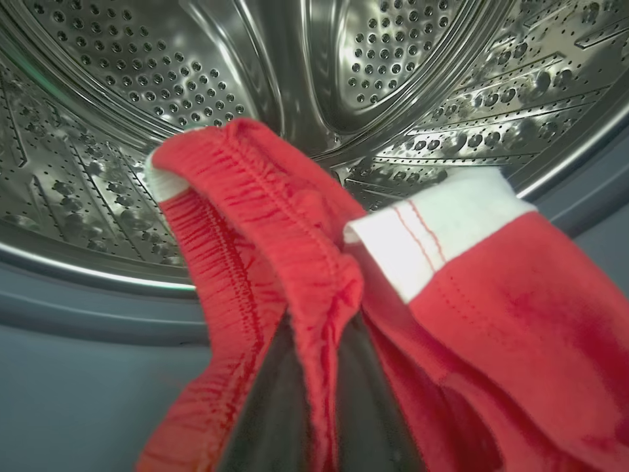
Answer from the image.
Between the shiny drum at (164, 84) and the point at (555, 160), what's the distance?
36.0cm
Does the shiny drum at (164, 84) lie beyond 20cm of the camera? Reply YES or NO.
YES
Depth reading at the point at (48, 322)?
11.2cm
Give the depth of the point at (238, 75) relative to the camera.
34.5cm
Work out how far the point at (555, 160) is from the camera's viewpoint.
13.6cm
Report the depth value at the point at (93, 65).
32.5cm
I want to know how far the point at (587, 136) is from the camera.
12.9cm
